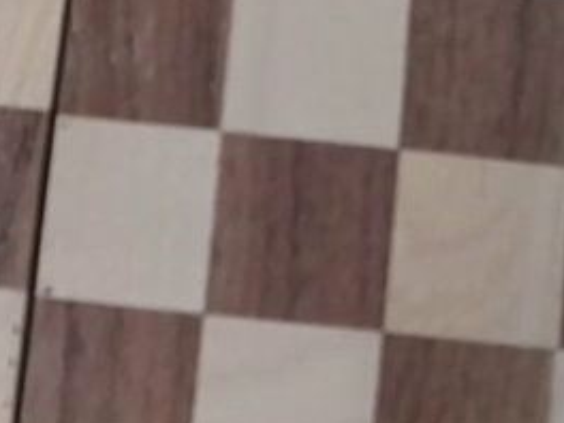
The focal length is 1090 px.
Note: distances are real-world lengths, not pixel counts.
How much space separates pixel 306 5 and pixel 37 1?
0.046 metres

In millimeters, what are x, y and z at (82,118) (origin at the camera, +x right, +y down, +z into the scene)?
(-33, -16, 181)

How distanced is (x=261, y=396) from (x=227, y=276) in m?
0.021

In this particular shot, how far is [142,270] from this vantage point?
179 mm

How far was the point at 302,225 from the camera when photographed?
0.595 ft

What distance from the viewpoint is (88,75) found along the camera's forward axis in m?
0.182

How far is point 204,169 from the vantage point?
18.1cm

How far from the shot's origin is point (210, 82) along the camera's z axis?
0.183m

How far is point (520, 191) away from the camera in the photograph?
0.184m

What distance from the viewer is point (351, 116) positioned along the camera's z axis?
184mm

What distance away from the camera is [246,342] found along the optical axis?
17.9cm

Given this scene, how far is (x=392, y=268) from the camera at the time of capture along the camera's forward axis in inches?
7.15

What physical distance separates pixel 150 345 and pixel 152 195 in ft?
0.081

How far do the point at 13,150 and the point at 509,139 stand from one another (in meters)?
0.084

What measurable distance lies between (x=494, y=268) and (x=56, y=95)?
7.9 centimetres

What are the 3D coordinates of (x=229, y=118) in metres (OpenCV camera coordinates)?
(-0.009, -0.016, 0.182)

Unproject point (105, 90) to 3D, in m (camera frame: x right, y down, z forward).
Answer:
(-0.030, -0.020, 0.182)

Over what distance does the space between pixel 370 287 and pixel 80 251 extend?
4.9 cm
